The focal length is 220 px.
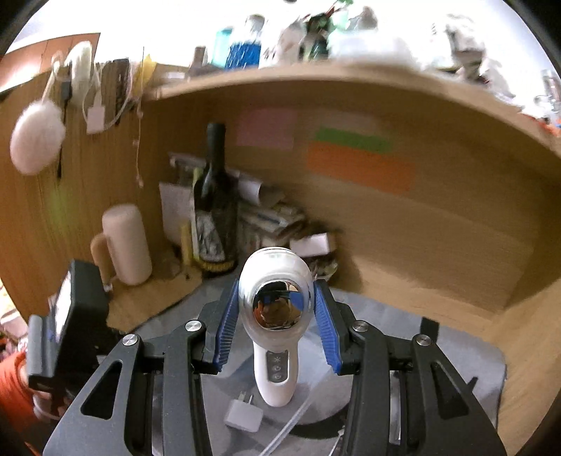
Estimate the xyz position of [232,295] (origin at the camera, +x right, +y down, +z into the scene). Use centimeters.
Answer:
(-2.0, 3.0, 10.1)

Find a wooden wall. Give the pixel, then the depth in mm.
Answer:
(421, 228), 323 mm

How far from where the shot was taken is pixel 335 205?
1.324 ft

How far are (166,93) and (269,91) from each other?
162mm

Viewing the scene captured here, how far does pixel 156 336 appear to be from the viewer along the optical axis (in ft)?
0.874

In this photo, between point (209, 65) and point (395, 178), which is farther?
point (395, 178)

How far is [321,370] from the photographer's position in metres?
0.247

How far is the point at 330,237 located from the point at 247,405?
303 millimetres

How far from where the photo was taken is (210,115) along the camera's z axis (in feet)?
1.510

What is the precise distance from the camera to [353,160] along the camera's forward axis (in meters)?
0.353

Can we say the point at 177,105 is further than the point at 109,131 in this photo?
Yes

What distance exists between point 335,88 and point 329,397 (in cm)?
35.7

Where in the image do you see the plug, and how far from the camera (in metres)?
(244, 416), 0.168 metres

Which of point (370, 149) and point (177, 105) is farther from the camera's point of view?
point (177, 105)

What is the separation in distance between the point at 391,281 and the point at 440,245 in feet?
0.414

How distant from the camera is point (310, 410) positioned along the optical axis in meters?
0.193

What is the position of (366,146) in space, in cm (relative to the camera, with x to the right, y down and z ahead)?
(15.9, -15.1, 33.1)

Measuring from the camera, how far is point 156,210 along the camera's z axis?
423mm

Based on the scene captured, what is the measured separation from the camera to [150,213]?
412 millimetres
